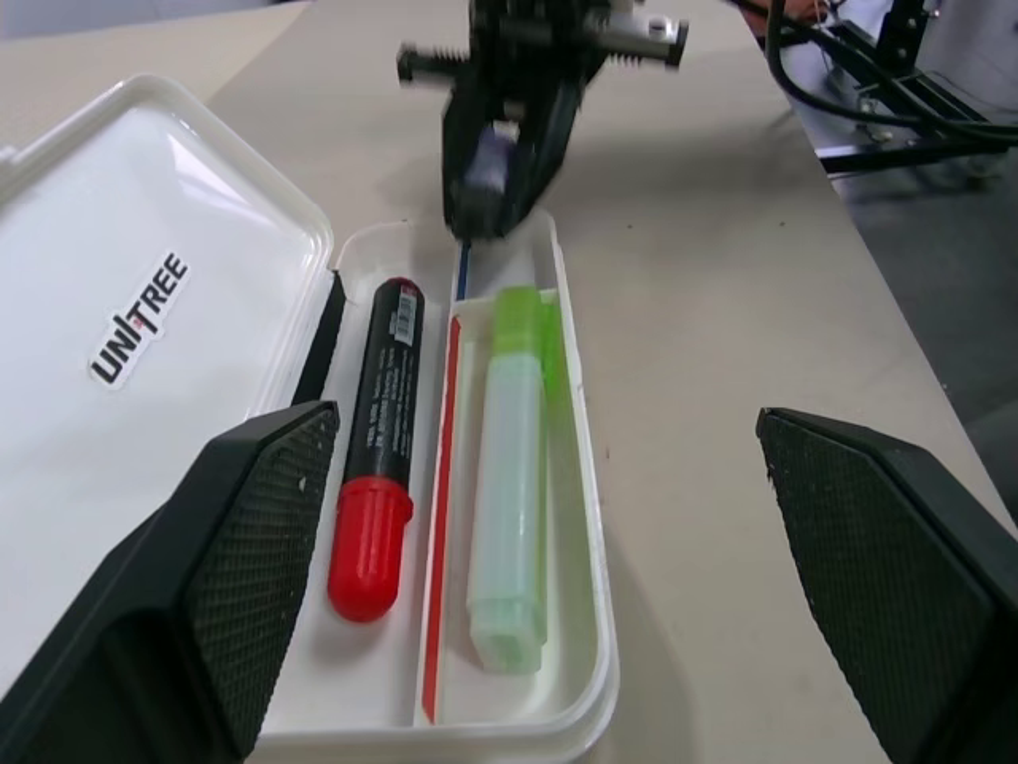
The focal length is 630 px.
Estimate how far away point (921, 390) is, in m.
0.190
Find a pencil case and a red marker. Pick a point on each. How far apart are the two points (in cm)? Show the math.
Pencil case: at (151, 303), depth ≈ 19.0 cm
Red marker: at (376, 452), depth ≈ 18.3 cm
Offset across the image ≈ 8.3 cm
Depth offset = 19.0 - 18.3 = 0.7 cm
Total distance = √(offset across the image² + depth offset²) = √(8.3² + 0.7²) = 8.3 cm
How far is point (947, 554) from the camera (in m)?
0.061
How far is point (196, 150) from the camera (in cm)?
23.4
